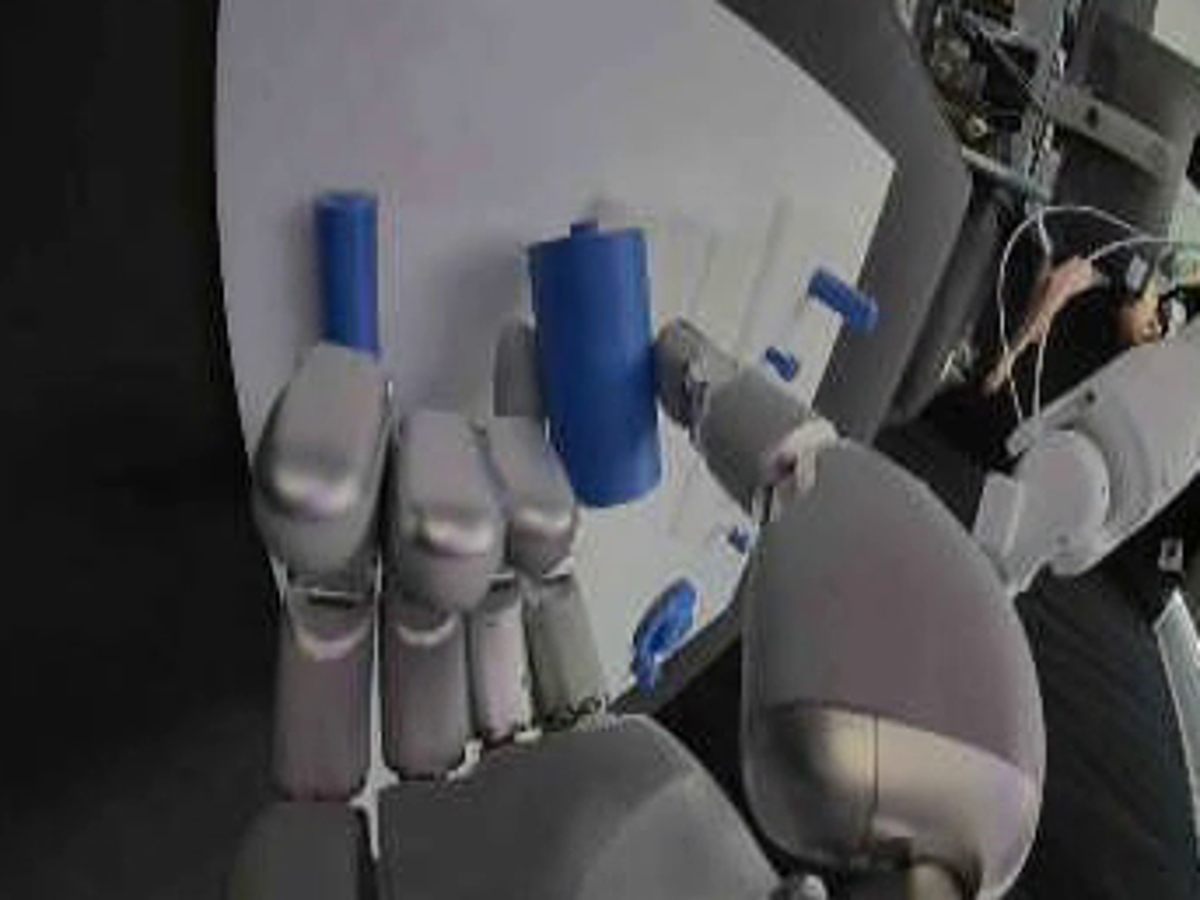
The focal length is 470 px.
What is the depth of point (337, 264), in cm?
9.0
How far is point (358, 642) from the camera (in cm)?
7.6
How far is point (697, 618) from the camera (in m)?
0.45
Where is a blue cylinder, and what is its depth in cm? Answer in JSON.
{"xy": [593, 337], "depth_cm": 12.6}
